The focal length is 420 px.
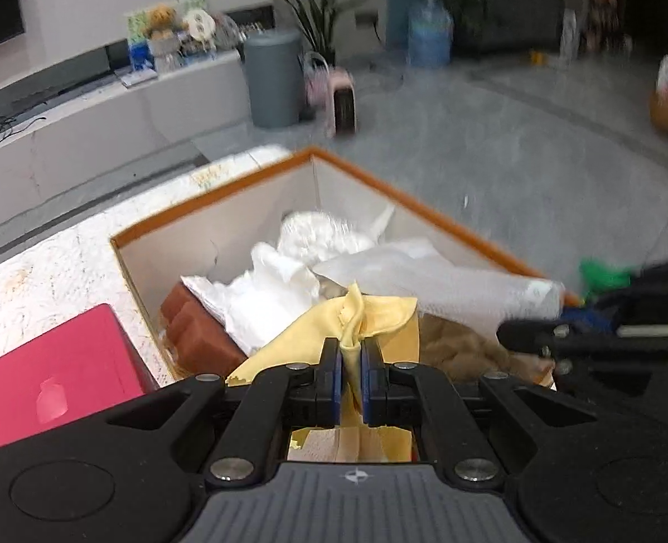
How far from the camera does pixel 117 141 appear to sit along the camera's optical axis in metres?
1.446

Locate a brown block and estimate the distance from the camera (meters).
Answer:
(199, 334), 0.237 meters

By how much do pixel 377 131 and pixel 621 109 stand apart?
1502 millimetres

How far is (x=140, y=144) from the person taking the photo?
4.961 ft

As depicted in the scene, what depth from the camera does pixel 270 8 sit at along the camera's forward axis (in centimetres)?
172.0

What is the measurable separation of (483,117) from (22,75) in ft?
6.579

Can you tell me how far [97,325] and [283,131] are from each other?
1534mm

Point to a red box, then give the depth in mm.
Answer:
[59,373], 193 mm

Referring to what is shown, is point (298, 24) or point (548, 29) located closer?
point (298, 24)

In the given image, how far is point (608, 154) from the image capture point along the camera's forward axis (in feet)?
4.597

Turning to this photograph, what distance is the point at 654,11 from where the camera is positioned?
10.068 feet

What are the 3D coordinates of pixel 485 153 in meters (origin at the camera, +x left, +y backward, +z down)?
(-0.550, -1.407, -0.430)

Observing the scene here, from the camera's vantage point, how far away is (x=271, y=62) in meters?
1.450

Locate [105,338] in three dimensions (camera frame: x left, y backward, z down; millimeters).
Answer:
(131, -211, 39)

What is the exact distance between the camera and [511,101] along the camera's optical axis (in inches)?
71.21

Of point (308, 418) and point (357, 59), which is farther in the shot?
point (357, 59)

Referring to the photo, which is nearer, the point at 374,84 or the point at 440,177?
the point at 440,177

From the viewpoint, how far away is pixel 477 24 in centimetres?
213.9

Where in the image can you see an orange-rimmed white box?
[411,203]

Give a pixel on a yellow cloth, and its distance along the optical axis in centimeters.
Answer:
(377, 317), 15.1 centimeters

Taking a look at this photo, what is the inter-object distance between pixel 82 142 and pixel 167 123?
0.368m
